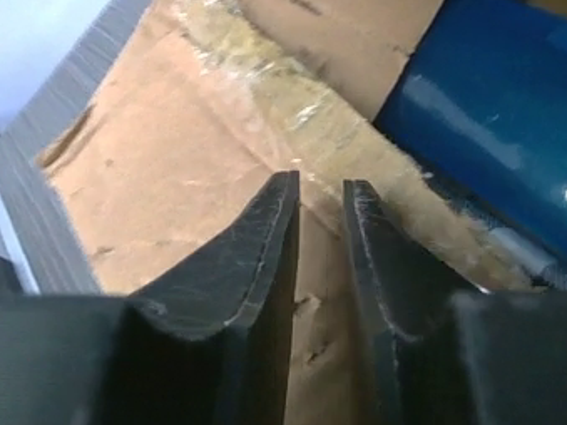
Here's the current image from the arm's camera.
the box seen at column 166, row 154 depth (mm) = 182
the box L/R of the jaws = left
